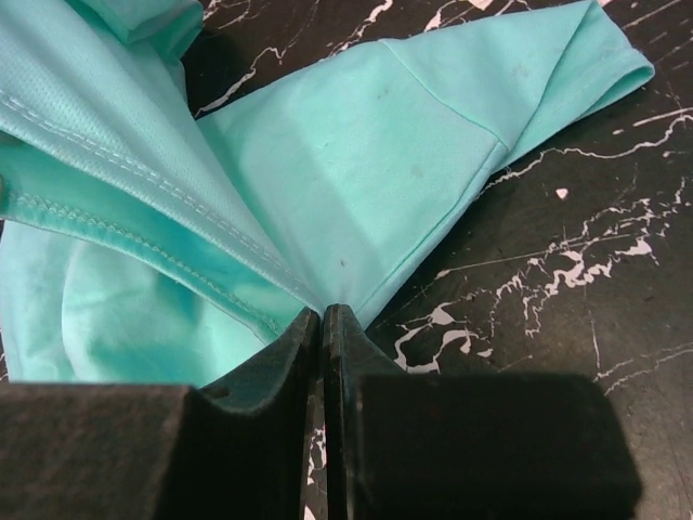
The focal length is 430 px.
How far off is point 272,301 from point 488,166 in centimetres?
10.7

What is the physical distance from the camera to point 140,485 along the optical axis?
0.030 m

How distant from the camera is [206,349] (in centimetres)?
21.3

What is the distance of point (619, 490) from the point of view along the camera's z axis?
0.029m

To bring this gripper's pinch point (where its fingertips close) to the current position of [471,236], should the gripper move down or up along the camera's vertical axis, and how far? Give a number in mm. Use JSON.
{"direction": "up", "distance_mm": 29}

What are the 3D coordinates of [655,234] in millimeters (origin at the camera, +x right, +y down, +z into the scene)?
(118, -11, 162)

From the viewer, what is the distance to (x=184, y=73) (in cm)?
32.2

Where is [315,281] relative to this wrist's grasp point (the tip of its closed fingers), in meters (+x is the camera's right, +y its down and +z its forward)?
(-0.006, -0.009, 0.041)

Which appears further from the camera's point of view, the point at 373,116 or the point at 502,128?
the point at 373,116

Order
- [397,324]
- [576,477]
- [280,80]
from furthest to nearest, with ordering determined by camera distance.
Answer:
[280,80], [397,324], [576,477]

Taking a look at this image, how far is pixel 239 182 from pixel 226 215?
7.7cm

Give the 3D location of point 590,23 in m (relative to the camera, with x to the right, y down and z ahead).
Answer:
(0.105, -0.104, 0.182)

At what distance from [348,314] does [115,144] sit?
0.099 metres

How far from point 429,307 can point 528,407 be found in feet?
0.530

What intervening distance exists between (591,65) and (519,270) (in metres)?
0.092

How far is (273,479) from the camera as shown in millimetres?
66

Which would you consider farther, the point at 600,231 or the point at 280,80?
the point at 280,80

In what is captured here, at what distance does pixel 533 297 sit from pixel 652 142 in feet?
0.258

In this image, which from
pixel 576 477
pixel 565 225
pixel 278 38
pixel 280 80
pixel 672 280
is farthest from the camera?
pixel 278 38

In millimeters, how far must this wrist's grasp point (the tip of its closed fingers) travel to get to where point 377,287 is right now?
36

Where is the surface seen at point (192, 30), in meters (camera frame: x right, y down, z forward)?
(-0.102, -0.153, 0.277)

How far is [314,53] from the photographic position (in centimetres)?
26.8

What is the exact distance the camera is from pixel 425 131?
0.633 ft

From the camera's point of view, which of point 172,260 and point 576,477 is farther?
point 172,260

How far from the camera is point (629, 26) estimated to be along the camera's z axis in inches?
7.36

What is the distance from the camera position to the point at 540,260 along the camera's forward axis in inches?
6.98

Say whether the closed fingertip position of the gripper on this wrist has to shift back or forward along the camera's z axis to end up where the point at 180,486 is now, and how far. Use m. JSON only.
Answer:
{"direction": "back", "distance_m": 0.113}
